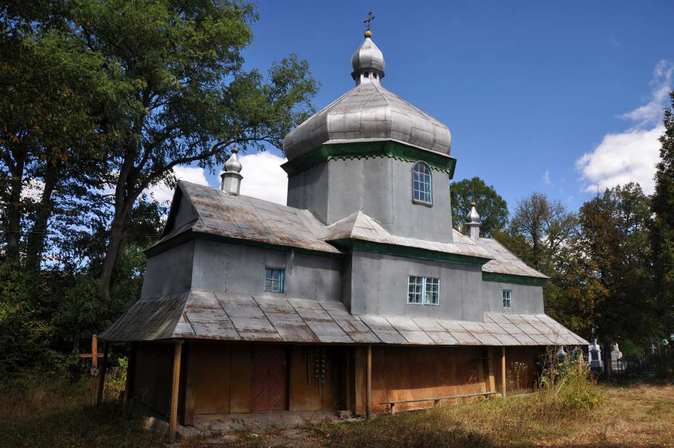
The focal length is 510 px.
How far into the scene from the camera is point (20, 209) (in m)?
20.3

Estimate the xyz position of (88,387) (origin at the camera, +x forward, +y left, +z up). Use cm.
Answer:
(1844, 904, -596)

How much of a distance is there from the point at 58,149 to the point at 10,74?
149 centimetres

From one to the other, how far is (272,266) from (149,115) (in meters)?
13.5

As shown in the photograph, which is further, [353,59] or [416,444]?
[353,59]

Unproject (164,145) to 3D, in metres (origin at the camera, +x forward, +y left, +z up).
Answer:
(24.58, 8.38, 3.80)

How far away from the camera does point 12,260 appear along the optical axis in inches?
792

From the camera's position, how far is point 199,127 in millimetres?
24328

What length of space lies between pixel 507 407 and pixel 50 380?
624 inches

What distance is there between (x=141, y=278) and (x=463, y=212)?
88.2 ft

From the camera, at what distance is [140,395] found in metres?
15.0

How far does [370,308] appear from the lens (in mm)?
15203

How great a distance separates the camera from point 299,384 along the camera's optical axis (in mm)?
13672

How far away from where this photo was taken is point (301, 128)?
18703mm

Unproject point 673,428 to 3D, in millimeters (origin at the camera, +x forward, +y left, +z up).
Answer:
(12531, -8325, -5062)

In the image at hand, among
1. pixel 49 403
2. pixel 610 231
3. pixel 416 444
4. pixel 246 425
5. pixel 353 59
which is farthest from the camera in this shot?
pixel 610 231

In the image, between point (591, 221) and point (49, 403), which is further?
point (591, 221)

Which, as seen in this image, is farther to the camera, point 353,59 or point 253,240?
point 353,59

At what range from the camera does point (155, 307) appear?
13.8 meters

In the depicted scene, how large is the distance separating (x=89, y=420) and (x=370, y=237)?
30.0ft

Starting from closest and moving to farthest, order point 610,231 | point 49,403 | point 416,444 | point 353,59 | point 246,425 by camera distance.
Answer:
point 416,444
point 246,425
point 49,403
point 353,59
point 610,231

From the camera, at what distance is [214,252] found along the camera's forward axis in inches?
519

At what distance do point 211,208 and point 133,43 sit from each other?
1136cm
